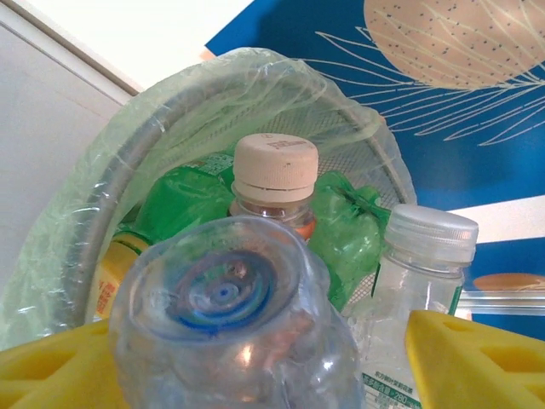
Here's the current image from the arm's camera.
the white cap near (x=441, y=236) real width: 2.3 cm
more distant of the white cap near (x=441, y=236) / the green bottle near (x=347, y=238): the green bottle
